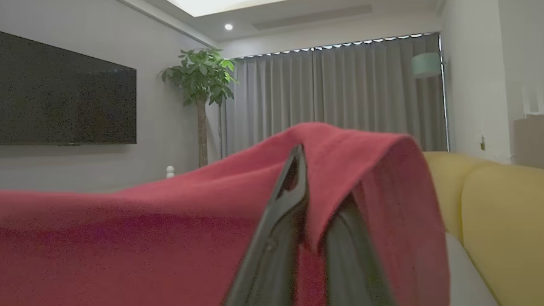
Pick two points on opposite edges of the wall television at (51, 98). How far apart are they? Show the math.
Real size: about 70.9 cm
Edge pixels: (51, 45), (51, 145)
Size in the image = 145 - 45 = 100 px
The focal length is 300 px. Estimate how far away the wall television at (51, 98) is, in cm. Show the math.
Depth = focal length * real size / size in the image = 300 * 70.9 / 100 = 212.7 cm
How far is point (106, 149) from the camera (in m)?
2.54
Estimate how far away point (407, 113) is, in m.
3.53
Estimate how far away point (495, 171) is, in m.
1.20
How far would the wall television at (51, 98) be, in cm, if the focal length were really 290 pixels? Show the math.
Depth = focal length * real size / size in the image = 290 * 70.9 / 100 = 205.6 cm
